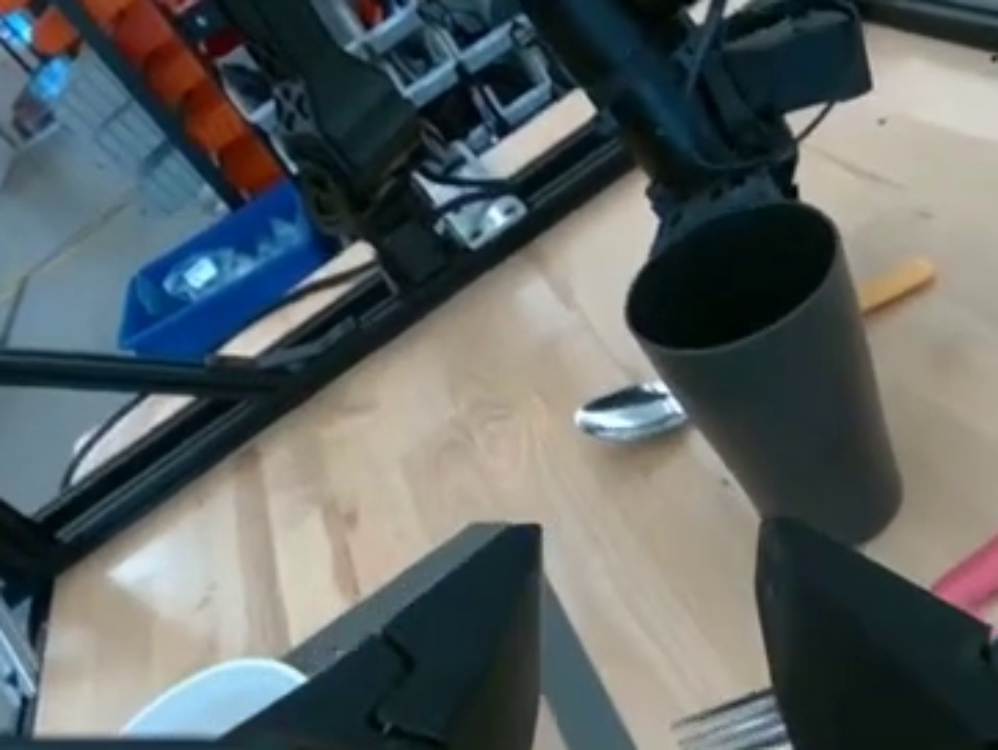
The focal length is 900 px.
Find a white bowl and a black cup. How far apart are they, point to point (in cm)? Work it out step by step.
White bowl: at (235, 687), depth: about 37.8 cm
Black cup: at (726, 268), depth: about 33.5 cm
Offset across the image: about 26.3 cm
Depth offset = 37.8 - 33.5 = 4.3 cm
Total distance = sqrt(offset across the image^2 + depth offset^2) = sqrt(26.3^2 + 4.3^2) = 26.6 cm
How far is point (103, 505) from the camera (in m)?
0.657
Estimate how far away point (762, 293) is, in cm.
33.6
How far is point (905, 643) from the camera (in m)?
0.072
